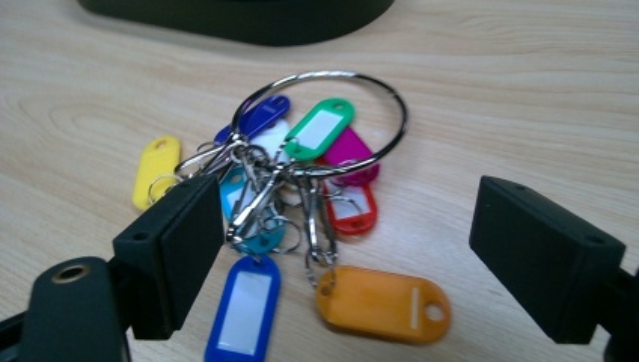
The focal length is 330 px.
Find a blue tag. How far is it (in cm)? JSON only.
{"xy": [238, 340], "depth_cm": 11.7}
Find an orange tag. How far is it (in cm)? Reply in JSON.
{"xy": [389, 305], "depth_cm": 11.6}
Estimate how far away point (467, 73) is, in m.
0.18
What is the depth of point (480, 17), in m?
0.21
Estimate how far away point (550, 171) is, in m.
0.14
